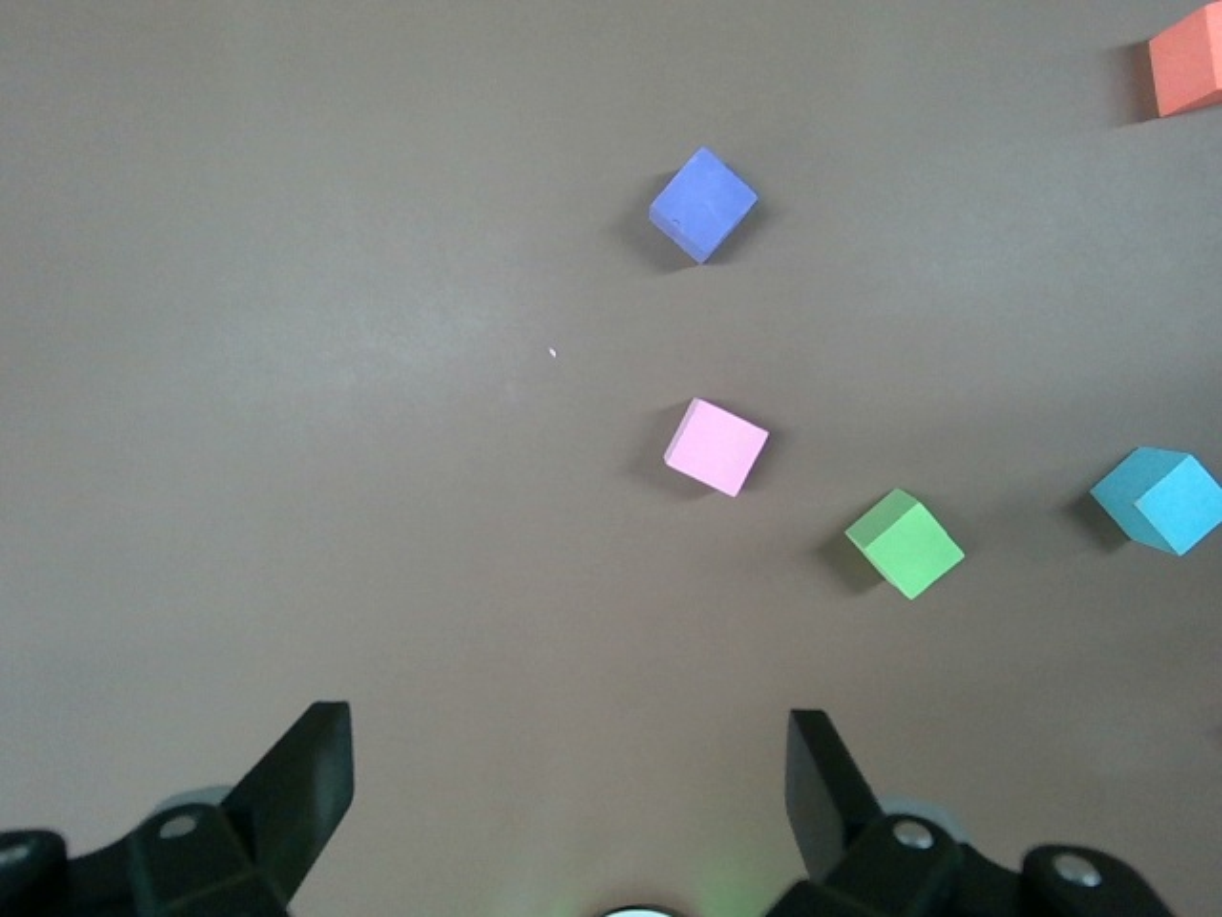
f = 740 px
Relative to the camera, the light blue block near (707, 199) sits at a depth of 57.2 centimeters.
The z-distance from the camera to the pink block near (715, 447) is 59.7 centimeters.
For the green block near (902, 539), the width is 7.9 centimeters.
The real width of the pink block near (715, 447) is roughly 6.6 centimeters.
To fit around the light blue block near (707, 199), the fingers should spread 6.0 centimeters.
